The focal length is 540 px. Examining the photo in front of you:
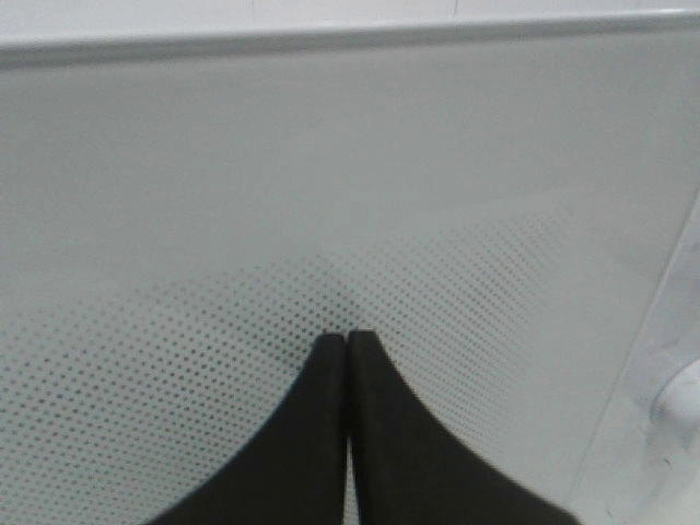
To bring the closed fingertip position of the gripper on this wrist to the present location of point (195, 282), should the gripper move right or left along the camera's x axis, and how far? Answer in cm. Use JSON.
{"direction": "left", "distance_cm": 3.0}

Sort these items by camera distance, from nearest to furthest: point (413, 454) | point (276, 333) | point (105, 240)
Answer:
point (413, 454) < point (105, 240) < point (276, 333)

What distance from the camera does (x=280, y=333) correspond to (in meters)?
0.12

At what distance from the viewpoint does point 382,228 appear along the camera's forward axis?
12.1cm

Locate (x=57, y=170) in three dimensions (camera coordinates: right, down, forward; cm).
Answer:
(-4.8, -1.1, 9.1)

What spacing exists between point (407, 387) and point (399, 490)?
2.9 centimetres

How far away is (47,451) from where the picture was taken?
107mm

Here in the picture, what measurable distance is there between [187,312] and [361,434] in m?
0.04

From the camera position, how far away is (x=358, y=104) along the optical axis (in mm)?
108

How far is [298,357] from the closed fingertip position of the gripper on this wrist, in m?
0.01

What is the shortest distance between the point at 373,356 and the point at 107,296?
51 mm

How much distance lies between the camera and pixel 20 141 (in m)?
0.09

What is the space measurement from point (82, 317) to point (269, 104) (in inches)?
2.06

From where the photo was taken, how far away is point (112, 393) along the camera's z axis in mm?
108

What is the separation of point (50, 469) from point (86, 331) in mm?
31

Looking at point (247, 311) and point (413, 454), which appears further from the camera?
point (247, 311)

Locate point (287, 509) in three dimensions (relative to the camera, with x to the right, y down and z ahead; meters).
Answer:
(-0.007, 0.030, 0.060)

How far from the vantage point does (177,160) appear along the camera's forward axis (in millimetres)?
98

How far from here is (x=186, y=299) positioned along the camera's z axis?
107mm

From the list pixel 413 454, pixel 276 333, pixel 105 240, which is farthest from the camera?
pixel 276 333

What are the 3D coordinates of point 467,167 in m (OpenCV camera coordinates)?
(0.028, -0.016, 0.124)

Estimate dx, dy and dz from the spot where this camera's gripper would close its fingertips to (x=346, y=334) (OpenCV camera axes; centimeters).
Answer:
(0.0, -0.9, 0.6)

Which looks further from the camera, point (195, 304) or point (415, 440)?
point (195, 304)

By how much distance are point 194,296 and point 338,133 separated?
44 mm

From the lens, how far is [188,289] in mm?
107

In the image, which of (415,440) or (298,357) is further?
(298,357)
